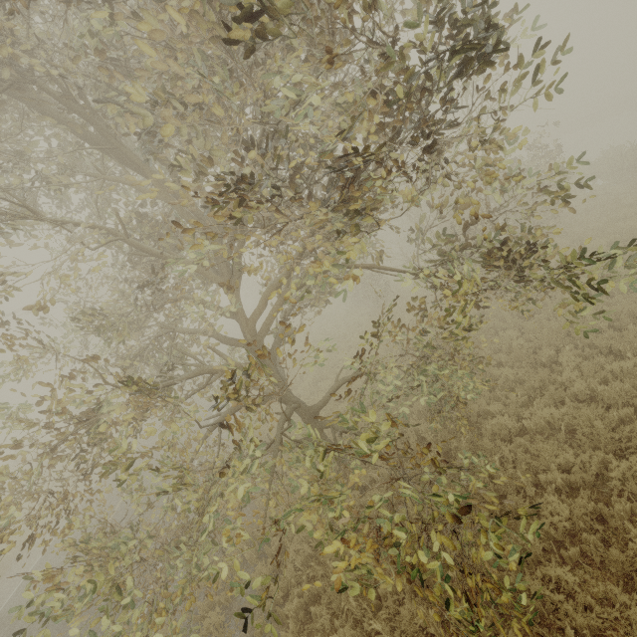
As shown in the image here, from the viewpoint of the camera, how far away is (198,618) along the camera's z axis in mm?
7184

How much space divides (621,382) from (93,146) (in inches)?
466

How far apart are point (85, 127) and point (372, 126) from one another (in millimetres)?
5570

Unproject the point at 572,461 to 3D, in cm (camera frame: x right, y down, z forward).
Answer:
(493, 277, 618)

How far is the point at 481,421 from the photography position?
338 inches

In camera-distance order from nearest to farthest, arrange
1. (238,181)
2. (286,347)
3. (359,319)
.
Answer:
(238,181)
(359,319)
(286,347)

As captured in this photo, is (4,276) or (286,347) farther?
(286,347)

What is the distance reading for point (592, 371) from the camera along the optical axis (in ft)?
25.1

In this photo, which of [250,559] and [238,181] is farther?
[250,559]

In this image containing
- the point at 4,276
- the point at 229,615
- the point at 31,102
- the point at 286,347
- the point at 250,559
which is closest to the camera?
the point at 4,276

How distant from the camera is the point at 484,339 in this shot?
7547 millimetres

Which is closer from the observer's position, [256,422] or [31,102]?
[31,102]

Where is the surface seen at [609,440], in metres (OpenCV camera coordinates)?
(5.65, 2.37, 6.18)

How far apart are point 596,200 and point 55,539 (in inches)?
1220

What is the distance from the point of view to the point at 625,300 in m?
9.62

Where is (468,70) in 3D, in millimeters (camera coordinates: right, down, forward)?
(1242, -2059, 2641)

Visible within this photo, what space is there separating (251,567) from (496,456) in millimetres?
6453

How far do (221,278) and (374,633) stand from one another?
283 inches

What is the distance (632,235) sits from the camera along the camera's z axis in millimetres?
12195

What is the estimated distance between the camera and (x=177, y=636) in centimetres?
588

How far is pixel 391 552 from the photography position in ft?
9.96

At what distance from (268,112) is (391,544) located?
216 inches
